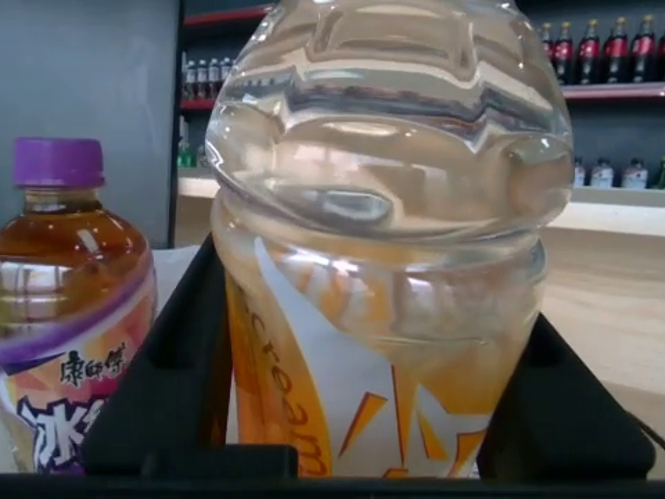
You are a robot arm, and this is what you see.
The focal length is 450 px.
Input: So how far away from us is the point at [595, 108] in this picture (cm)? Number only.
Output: 168.8
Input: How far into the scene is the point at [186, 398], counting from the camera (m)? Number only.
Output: 0.071
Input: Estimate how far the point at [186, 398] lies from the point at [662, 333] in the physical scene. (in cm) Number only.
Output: 46.9
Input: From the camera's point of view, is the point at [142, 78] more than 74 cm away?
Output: no
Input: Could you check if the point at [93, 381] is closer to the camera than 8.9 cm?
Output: no
